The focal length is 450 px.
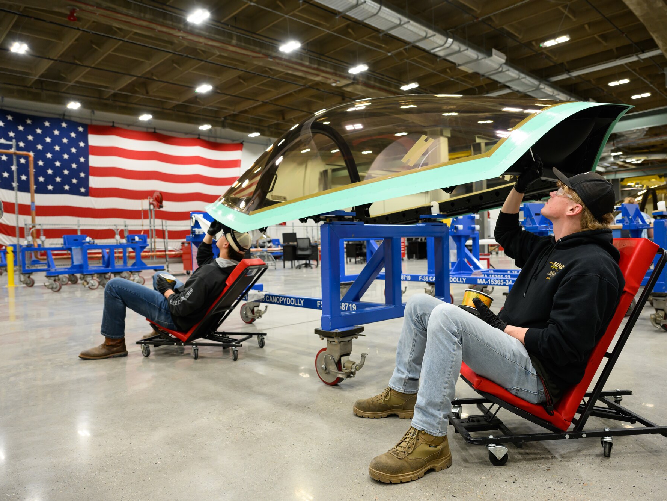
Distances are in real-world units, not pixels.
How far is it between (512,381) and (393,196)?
81 centimetres

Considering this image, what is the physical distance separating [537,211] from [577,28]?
6.66 meters

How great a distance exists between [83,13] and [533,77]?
33.9ft

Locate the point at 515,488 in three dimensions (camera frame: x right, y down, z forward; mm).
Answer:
(600, 781, 1456)

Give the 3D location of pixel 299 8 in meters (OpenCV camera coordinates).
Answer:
(-0.66, -4.69, 8.74)

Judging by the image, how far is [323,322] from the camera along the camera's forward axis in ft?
8.51

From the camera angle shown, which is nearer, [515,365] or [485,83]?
[515,365]

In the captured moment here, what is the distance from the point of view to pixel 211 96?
48.1 ft

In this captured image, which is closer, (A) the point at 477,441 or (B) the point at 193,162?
(A) the point at 477,441

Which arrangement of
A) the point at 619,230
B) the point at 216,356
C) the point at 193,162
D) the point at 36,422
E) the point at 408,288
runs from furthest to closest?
the point at 193,162
the point at 408,288
the point at 619,230
the point at 216,356
the point at 36,422

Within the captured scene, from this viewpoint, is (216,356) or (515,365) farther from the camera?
(216,356)

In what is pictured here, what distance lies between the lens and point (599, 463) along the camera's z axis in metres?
1.60

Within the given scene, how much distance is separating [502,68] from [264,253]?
7.57 metres

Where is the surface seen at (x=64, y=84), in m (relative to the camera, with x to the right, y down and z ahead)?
(-7.88, -4.86, 13.46)

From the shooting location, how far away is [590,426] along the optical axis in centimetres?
193

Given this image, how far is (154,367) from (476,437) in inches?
88.7

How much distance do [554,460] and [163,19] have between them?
9.35 metres

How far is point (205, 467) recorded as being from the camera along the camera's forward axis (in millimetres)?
1688

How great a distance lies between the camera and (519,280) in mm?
1792

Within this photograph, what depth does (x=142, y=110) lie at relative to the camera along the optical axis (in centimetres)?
1551

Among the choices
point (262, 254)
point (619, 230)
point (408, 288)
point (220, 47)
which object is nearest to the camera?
point (619, 230)

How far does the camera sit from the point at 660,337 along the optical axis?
358 centimetres

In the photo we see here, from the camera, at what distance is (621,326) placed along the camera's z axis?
13.5ft
